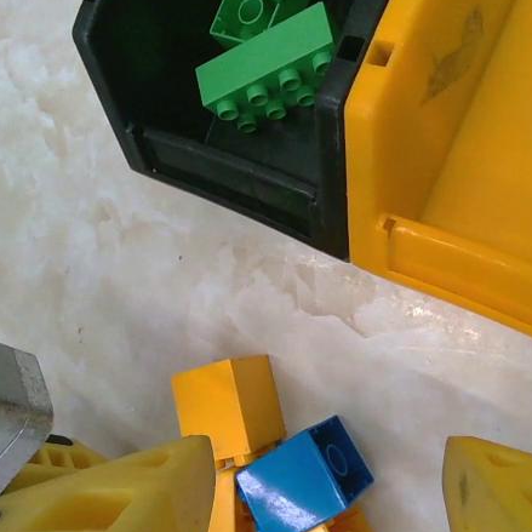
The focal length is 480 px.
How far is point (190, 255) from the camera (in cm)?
24.5
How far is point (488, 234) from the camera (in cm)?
18.6
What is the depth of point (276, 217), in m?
0.190
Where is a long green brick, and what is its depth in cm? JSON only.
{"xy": [270, 74], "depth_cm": 19.7}
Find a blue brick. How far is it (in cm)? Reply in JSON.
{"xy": [299, 486], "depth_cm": 17.8}
